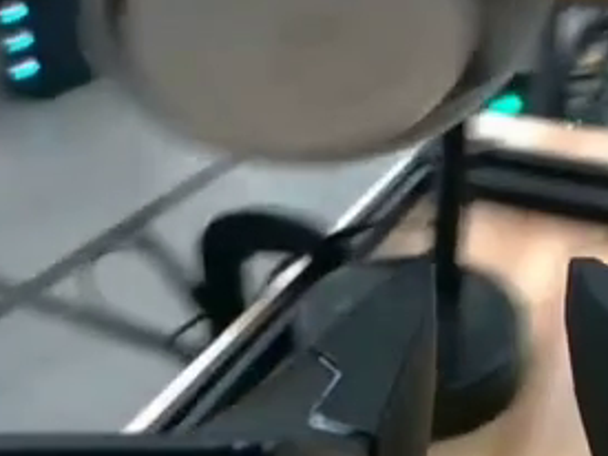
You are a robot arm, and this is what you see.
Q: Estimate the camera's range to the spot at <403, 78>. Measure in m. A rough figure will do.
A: The range from the camera to the spot at <403, 78> is 0.21 m.
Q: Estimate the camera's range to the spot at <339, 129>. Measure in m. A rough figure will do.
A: The range from the camera to the spot at <339, 129> is 0.23 m.
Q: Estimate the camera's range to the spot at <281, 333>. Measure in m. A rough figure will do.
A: The range from the camera to the spot at <281, 333> is 0.41 m.
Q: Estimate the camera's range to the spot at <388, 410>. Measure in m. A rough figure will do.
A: The range from the camera to the spot at <388, 410> is 0.06 m.
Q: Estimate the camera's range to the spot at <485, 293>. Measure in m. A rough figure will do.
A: The range from the camera to the spot at <485, 293> is 0.40 m.
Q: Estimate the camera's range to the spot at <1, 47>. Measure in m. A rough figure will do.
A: The range from the camera to the spot at <1, 47> is 3.39 m.
